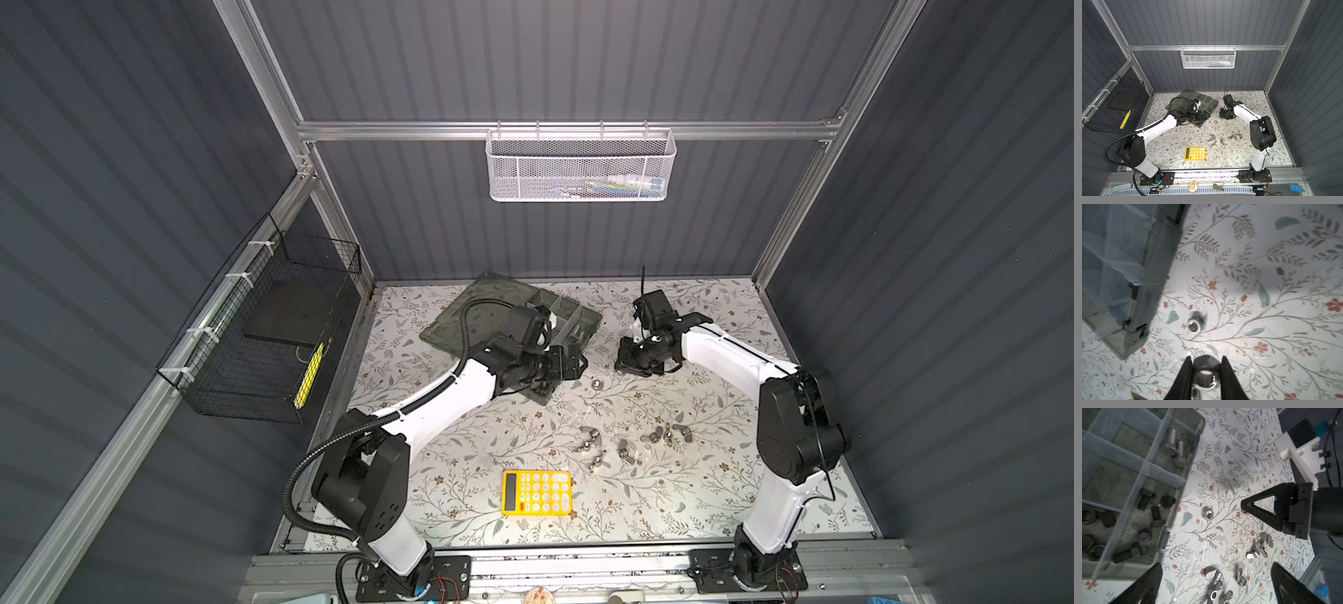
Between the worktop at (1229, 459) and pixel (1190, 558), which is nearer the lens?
Pixel (1190, 558).
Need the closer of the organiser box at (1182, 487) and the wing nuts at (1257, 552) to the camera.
The organiser box.
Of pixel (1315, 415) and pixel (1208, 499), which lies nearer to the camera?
Pixel (1208, 499).
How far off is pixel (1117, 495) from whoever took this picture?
0.187 metres.
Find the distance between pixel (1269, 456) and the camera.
0.435 metres.
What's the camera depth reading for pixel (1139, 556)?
0.191 metres.
